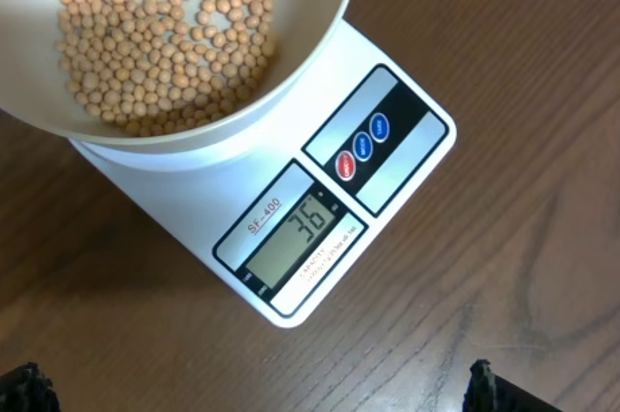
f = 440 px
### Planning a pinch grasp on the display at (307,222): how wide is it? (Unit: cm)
2.0

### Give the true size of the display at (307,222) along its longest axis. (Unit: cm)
5.3

